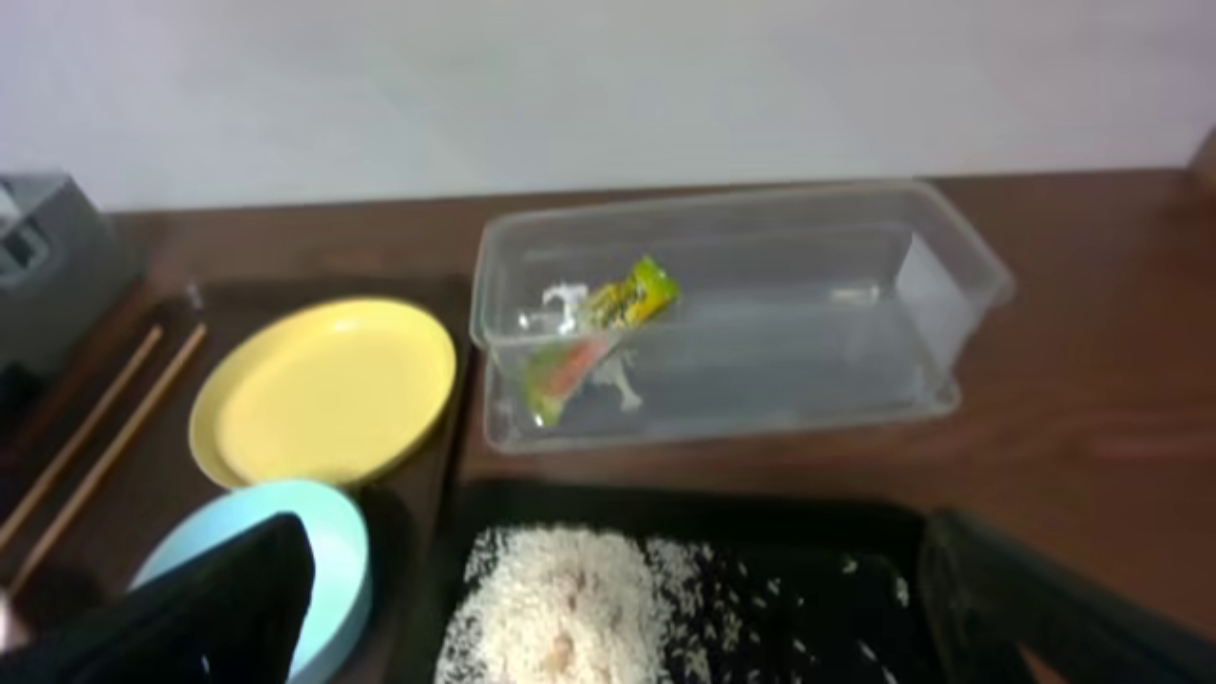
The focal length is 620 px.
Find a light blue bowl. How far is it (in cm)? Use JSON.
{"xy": [335, 529], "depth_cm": 35.0}
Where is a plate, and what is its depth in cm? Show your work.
Position in the image: (318, 405)
Endpoints: (199, 394), (450, 390)
Size in pixels = √((450 - 199)² + (394 - 390)²) = 251 px
True size ≈ 18.4 cm
Distance from the camera = focal length · true size / size in pixels = 620 · 18.4 / 251 = 45.5 cm
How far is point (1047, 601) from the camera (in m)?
0.07
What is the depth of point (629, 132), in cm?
60.3
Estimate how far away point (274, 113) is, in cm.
60.0
